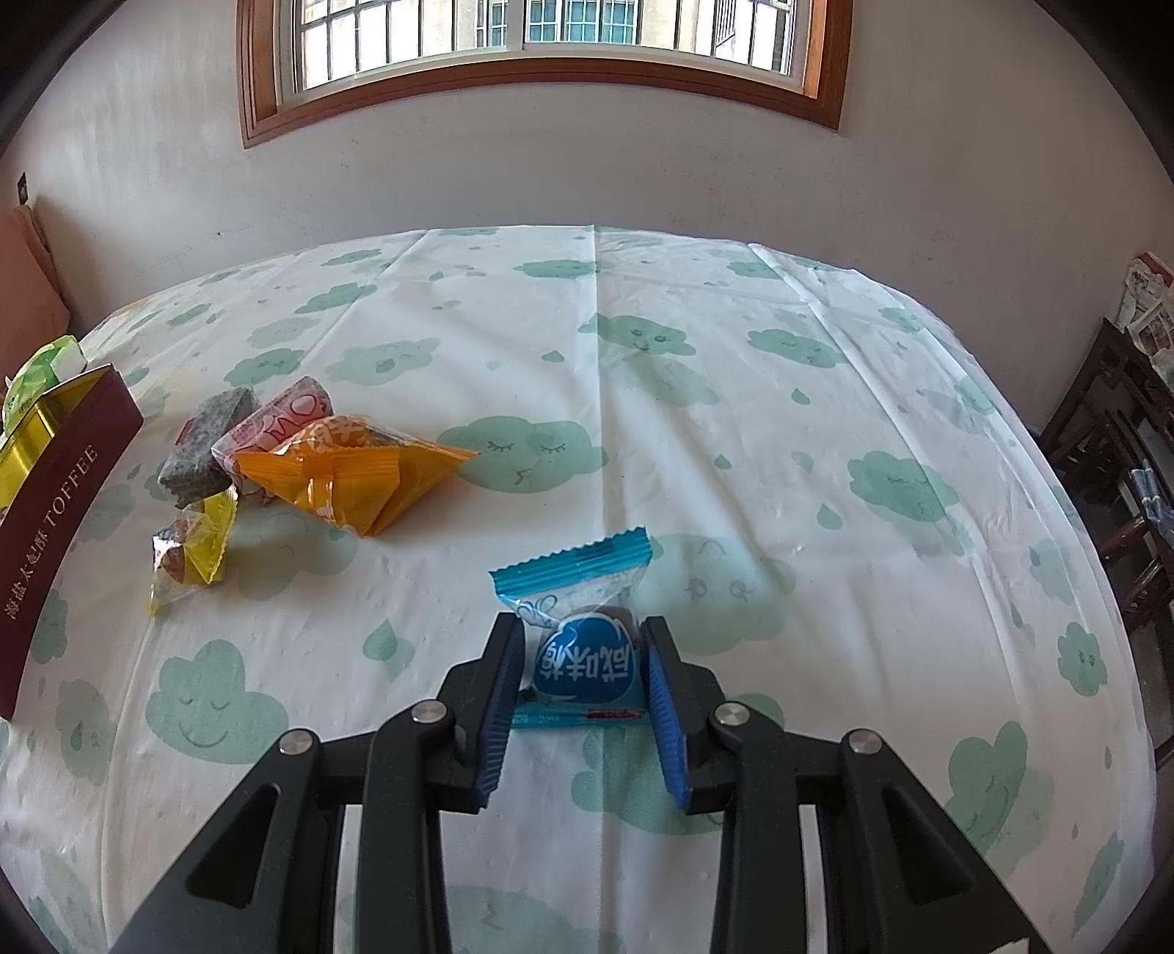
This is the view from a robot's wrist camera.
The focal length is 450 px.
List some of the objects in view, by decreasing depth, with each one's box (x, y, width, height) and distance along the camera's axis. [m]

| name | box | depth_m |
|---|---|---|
| pink wrapped candy | [211, 376, 122, 130] | 0.152 |
| gray wrapped candy | [158, 387, 98, 120] | 0.136 |
| orange snack packet | [236, 415, 240, 121] | 0.135 |

